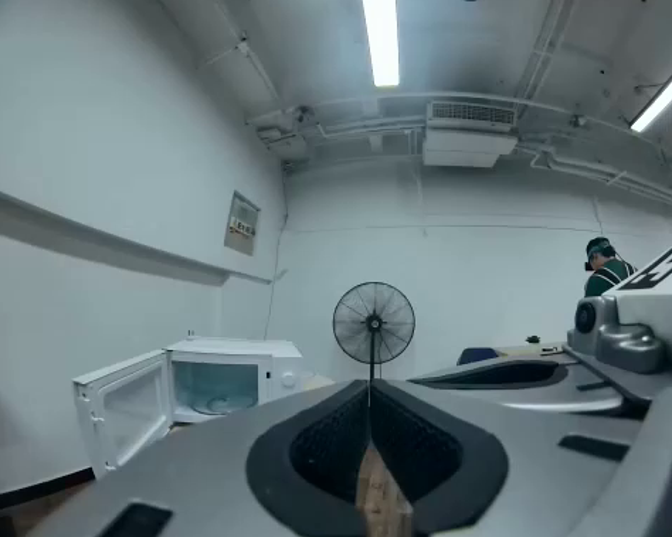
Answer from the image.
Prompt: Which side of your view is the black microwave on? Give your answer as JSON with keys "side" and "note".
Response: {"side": "left", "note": "The microwave is white, not black."}

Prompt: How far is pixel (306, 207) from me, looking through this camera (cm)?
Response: around 273 cm

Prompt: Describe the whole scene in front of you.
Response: I see a room with pale walls, exposed pipes and bright strip lights on the ceiling, and my grey and black gripper fills the bottom of the view. A white kitchen appliance with its door swung open is on the left, and a black fan stands near the far wall. On the right, a person in dark green clothing and a cap is partly visible behind some grey equipment.

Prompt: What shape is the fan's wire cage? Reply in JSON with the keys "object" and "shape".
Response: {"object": "fan cage", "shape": "round"}

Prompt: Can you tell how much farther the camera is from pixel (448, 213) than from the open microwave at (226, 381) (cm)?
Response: around 144 cm

